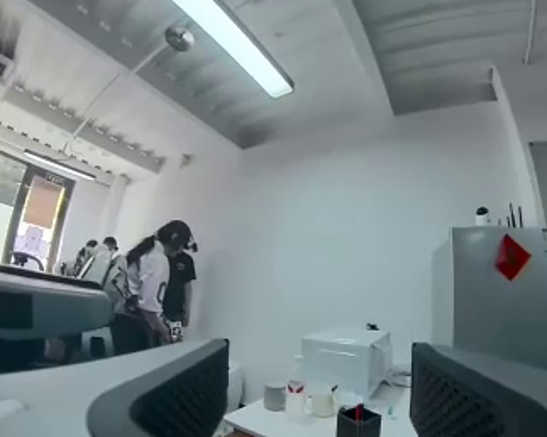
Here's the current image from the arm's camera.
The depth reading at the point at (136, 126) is 3.02 m.
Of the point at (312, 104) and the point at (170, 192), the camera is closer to the point at (312, 104).
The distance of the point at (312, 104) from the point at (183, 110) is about 1.22 m.
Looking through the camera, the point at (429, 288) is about 1.38 m away.
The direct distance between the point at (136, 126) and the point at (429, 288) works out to 3.54 m.
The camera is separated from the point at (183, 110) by 2.33 m.
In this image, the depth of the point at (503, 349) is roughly 0.69 m.
